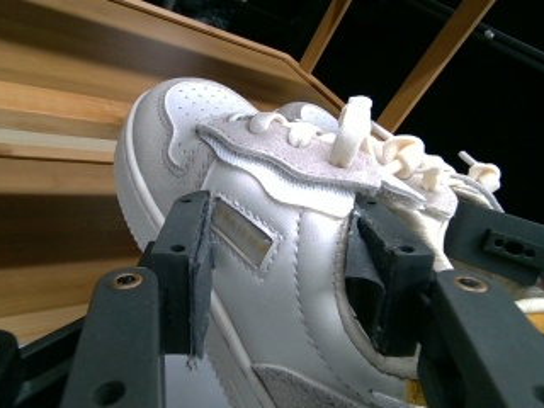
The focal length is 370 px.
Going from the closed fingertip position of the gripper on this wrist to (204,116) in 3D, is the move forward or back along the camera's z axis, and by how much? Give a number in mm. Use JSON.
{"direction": "forward", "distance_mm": 31}

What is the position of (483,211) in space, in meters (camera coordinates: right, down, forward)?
(0.079, 0.003, 0.144)

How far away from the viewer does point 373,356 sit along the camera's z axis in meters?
0.082

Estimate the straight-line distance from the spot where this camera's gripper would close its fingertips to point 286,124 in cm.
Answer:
3.8

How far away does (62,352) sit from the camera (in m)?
0.062

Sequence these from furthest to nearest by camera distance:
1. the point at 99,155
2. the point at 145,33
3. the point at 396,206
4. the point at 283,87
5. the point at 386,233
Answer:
the point at 99,155, the point at 283,87, the point at 145,33, the point at 396,206, the point at 386,233

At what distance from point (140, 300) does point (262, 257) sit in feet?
0.120

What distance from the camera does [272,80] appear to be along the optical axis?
0.374 metres

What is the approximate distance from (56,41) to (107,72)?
34mm

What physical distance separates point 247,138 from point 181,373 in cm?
24.5

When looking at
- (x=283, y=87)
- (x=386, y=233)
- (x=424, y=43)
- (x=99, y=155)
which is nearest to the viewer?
(x=386, y=233)

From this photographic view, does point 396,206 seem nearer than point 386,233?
No

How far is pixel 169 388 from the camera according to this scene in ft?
0.908

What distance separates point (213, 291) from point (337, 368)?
0.121 ft

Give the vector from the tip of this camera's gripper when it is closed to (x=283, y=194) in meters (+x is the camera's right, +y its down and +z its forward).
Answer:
(0.002, -0.009, -0.016)

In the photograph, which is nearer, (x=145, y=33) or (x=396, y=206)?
(x=396, y=206)

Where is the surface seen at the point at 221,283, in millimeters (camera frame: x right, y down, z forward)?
(-14, 21, 98)

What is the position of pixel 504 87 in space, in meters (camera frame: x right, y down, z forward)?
(0.638, -0.322, 1.064)

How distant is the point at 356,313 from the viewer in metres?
0.087

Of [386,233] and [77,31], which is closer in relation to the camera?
[386,233]

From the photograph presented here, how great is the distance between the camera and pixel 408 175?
13.5cm

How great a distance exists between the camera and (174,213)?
89 millimetres

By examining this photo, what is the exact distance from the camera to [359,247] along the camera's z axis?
0.298ft

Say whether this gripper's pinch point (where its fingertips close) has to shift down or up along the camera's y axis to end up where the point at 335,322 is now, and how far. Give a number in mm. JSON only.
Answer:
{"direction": "down", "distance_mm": 20}

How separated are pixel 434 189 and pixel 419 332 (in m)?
0.061

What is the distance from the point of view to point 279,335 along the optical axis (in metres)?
0.089
